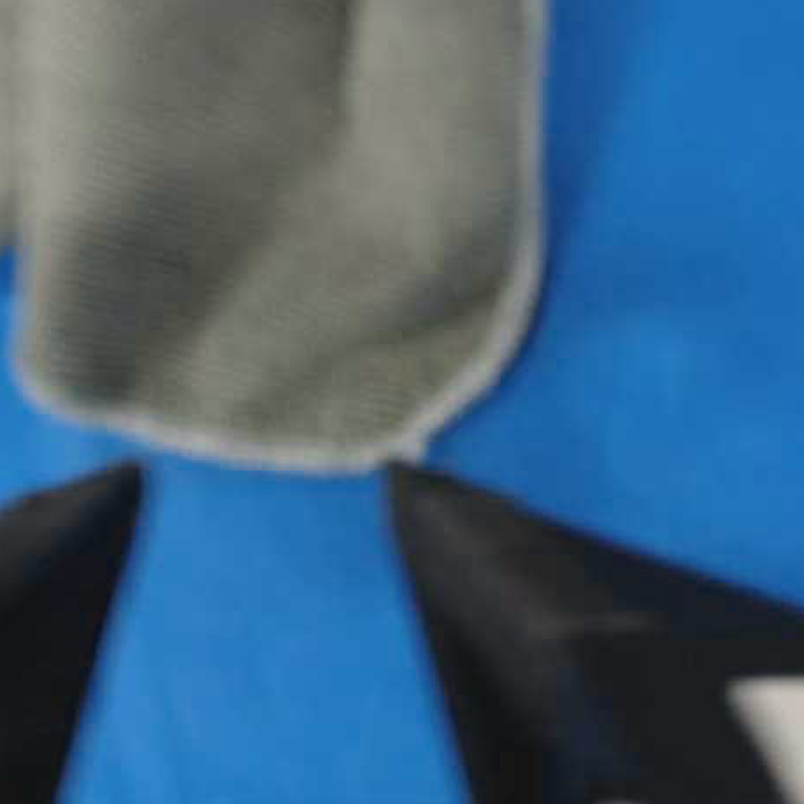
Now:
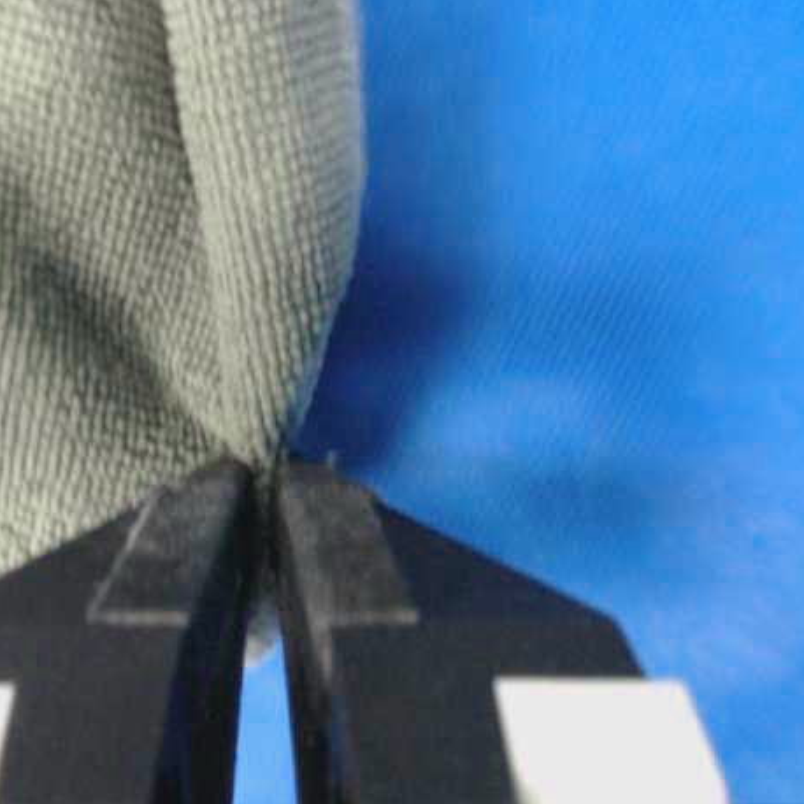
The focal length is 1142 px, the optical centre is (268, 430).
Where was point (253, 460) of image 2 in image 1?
moved
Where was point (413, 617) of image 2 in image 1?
on the gripper
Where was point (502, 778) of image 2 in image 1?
on the gripper
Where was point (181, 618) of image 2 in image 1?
on the gripper
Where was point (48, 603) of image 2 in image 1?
on the gripper
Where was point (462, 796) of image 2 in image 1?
on the gripper
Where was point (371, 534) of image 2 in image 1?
on the gripper
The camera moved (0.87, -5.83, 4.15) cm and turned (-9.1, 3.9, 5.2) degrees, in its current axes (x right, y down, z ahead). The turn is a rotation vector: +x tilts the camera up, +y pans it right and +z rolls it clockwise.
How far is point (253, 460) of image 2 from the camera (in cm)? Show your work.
In image 1: it moved, so can't triangulate
Depth by eye: about 14.8 cm
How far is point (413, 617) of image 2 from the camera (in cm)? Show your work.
In image 1: it moves with the camera, so can't triangulate
Depth by eye: about 9.0 cm
